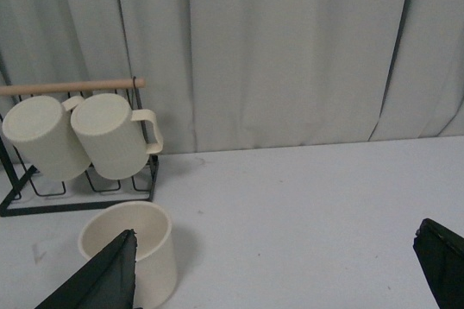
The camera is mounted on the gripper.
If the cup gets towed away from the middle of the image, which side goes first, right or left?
left

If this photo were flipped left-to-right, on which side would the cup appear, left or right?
right

